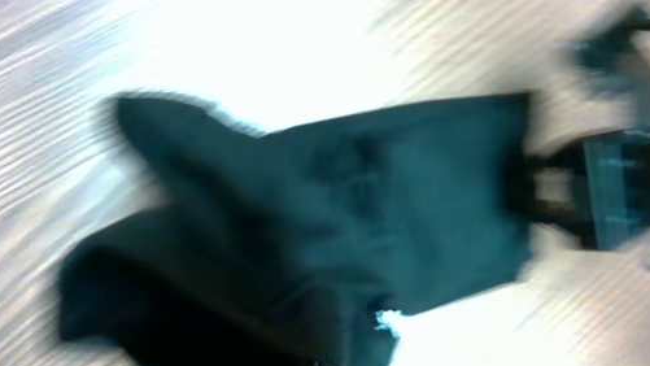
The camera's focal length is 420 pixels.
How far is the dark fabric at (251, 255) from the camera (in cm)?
33.3
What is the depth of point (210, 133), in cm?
30.2
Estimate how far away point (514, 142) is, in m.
0.353
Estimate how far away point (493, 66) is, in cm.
34.7
